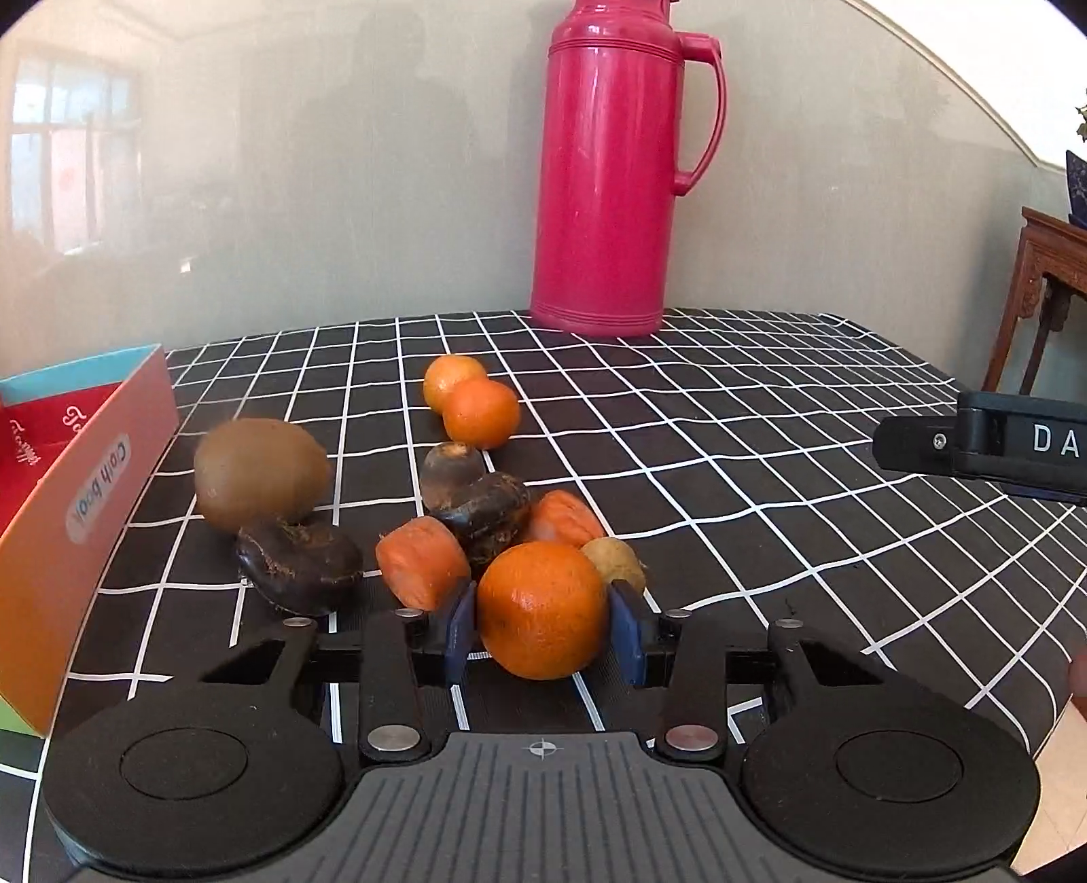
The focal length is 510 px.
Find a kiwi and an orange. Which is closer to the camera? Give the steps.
Kiwi: pixel (258, 470), depth ≈ 17.6 cm
Orange: pixel (541, 596), depth ≈ 12.6 cm
Compare the depths: 12.6 < 17.6
Closer: orange
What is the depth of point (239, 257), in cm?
40.6
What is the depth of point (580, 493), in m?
0.236
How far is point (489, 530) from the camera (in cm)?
17.4
